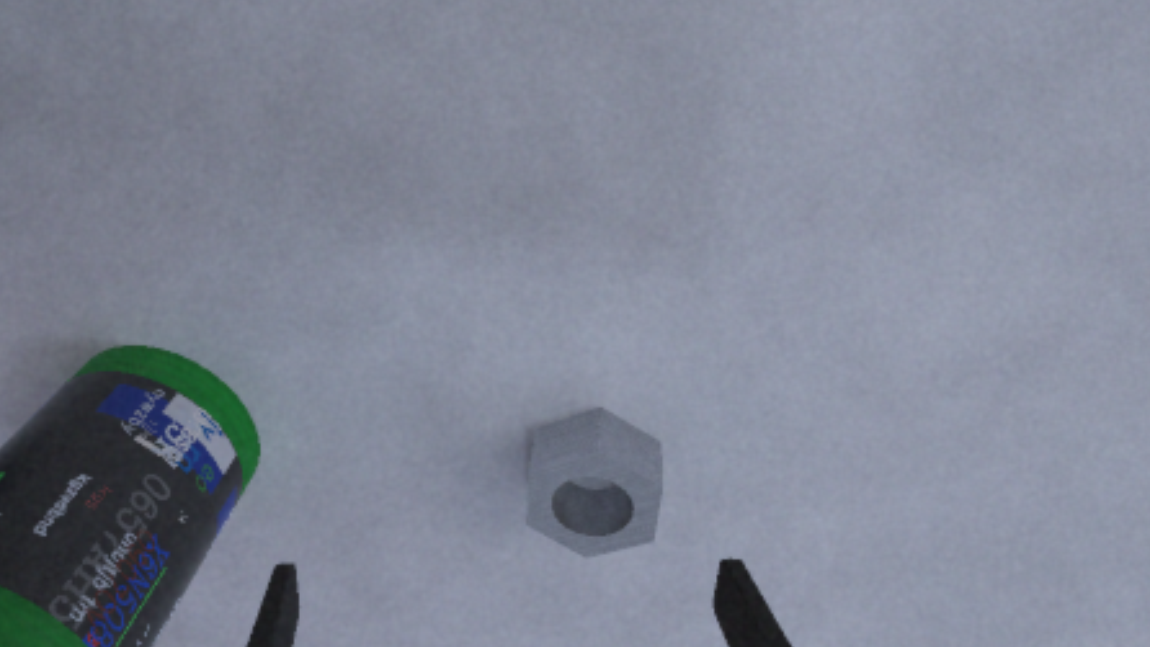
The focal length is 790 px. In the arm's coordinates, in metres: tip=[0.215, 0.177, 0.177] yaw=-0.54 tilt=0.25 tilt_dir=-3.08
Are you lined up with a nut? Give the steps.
Nut: pixel (594, 509)
Spot straight below the gripper: (564, 256)
Offset right in the image ≈ 0.018 m
Offset up in the image ≈ -0.084 m
Image right, in the arm's axes = (cos(yaw), sin(yaw)) = (cos(-0.54), sin(-0.54)) = (0.858, -0.514)
Image up, in the arm's axes = (-sin(yaw), cos(yaw)) = (0.514, 0.858)
Move = offset right × image right + offset up × image up = 0.018 × (0.858, -0.514) + (-0.084) × (0.514, 0.858) = (-0.028, -0.081) m
Goal = tip + move = (0.215, 0.177) + (-0.028, -0.081) = (0.187, 0.096) m
Length of the move = √((-0.028)² + (-0.081)²) = 0.086 m
Lined up (within 0.02 m)? 0.086 ≥ 0.02, so no
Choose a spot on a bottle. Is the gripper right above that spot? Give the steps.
Bottle: pixel (27, 594)
Spot straight below the gripper: (564, 256)
Offset right in the image ≈ -0.114 m
Offset up in the image ≈ -0.053 m
Image right, in the arm's axes = (cos(yaw), sin(yaw)) = (cos(-0.54), sin(-0.54)) = (0.858, -0.514)
Image up, in the arm's axes = (-sin(yaw), cos(yaw)) = (0.514, 0.858)
Move = offset right × image right + offset up × image up = -0.114 × (0.858, -0.514) + (-0.053) × (0.514, 0.858) = (-0.125, 0.013) m
Goal = tip + move = (0.215, 0.177) + (-0.125, 0.013) = (0.090, 0.190) m
Length of the move = √((-0.125)² + 0.013²) = 0.126 m
Lined up (within 0.02 m)? 0.126 ≥ 0.02, so no
